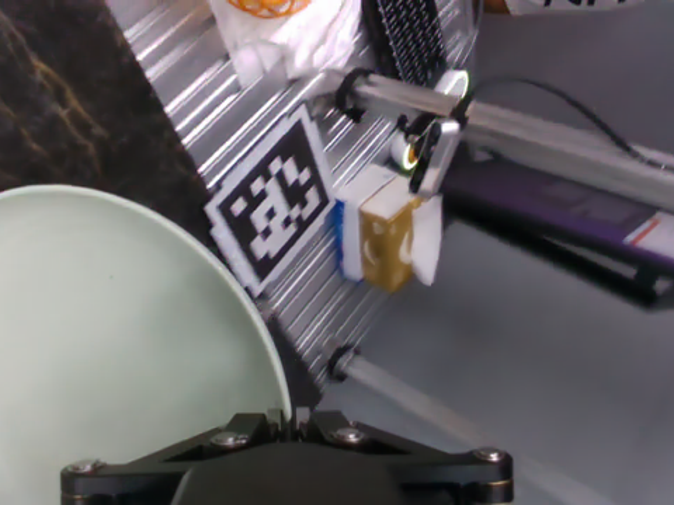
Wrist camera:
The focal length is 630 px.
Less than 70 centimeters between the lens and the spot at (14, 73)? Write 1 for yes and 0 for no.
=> 1
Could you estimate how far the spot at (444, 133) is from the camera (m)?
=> Roughly 0.602 meters.
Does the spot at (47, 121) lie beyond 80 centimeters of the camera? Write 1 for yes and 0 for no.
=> 0
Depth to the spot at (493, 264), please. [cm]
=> Roughly 134.3 centimeters.
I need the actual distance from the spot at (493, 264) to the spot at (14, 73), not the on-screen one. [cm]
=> Roughly 107.0 centimeters.
